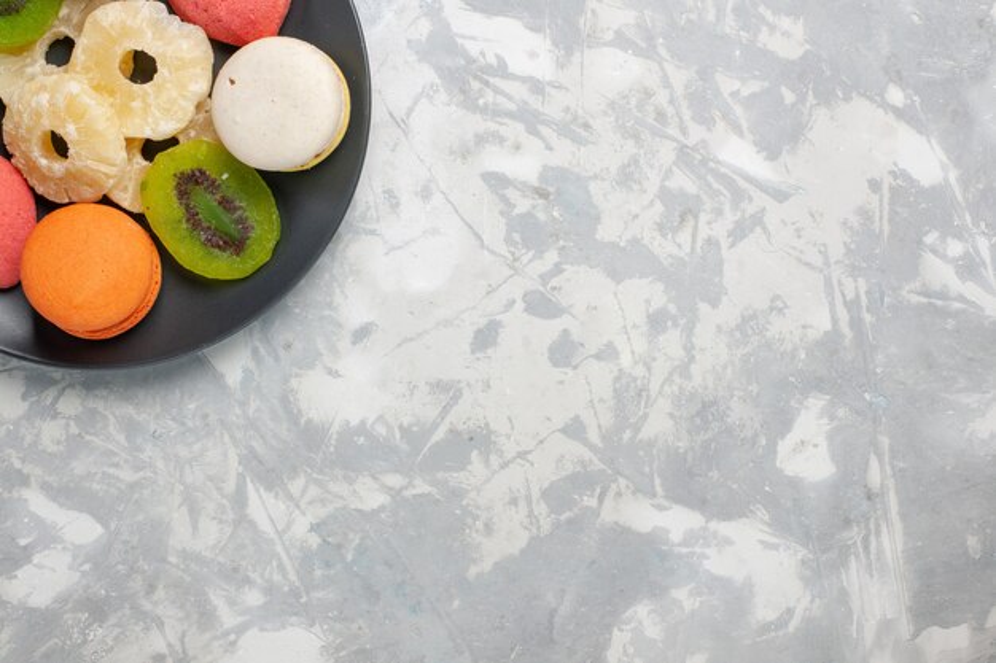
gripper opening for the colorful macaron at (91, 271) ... 4.5 centimeters.
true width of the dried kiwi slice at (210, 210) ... 3.8 centimeters.
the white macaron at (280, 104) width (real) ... 4.5 centimeters.
